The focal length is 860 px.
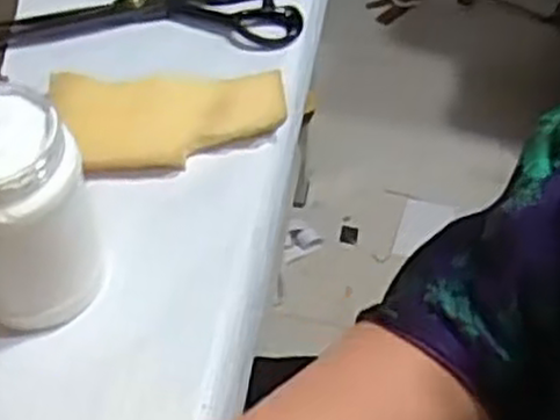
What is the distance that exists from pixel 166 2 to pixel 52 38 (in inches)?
3.52

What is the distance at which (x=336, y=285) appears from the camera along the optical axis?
1373mm

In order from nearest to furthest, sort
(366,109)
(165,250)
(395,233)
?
(165,250)
(395,233)
(366,109)

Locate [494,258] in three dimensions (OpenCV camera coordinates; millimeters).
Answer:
(96, 22, 389)

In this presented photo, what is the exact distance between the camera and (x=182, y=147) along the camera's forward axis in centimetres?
57.0

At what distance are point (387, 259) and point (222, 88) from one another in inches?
33.80

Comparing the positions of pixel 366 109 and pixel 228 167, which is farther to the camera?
pixel 366 109

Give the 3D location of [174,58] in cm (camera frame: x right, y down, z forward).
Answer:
(-8.0, -11.5, 65.3)

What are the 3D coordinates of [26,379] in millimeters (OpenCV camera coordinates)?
(-140, 94, 480)

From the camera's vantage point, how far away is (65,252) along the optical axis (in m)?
0.470

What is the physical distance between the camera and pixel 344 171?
1.496m

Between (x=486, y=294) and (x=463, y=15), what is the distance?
1.459 meters

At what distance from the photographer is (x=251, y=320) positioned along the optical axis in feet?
1.697

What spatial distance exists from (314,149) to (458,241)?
3.618 feet

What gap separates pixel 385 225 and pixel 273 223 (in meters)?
0.919

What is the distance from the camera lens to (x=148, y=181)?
1.851 feet

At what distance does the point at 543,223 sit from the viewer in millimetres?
385

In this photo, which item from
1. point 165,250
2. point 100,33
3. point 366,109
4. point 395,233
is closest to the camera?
point 165,250

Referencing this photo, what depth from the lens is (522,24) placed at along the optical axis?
175.7 cm

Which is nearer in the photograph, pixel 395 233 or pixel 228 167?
pixel 228 167

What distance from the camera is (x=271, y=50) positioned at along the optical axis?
0.642 metres

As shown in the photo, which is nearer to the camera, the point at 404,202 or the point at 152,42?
the point at 152,42

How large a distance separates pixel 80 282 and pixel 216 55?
9.32 inches
